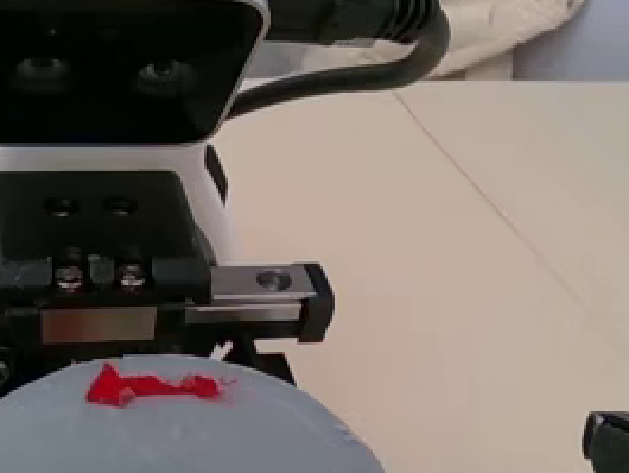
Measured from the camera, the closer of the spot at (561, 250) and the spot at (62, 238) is the spot at (62, 238).
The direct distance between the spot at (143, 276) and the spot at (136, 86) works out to 1.1 inches.
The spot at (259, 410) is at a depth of 4.1 inches.
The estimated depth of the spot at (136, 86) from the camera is 5.6 inches.
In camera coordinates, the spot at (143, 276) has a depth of 5.7 inches.
